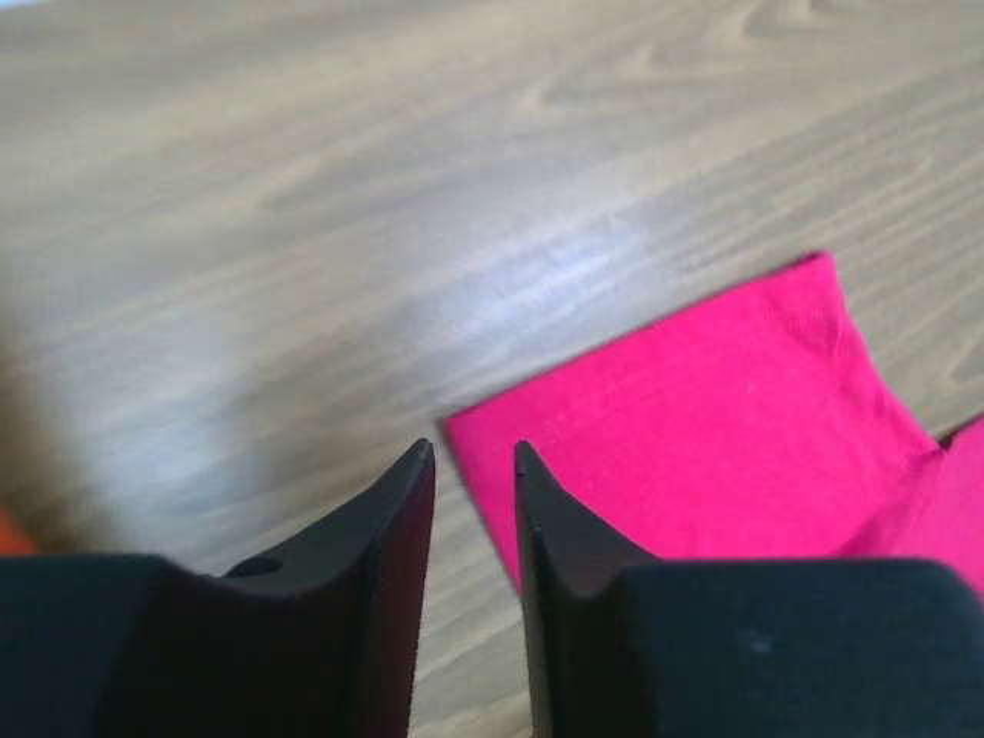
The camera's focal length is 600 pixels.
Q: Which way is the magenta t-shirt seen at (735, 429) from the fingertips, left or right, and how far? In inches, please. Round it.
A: Maybe 4 inches to the right.
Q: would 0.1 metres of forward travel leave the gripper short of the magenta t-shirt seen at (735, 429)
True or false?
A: False.
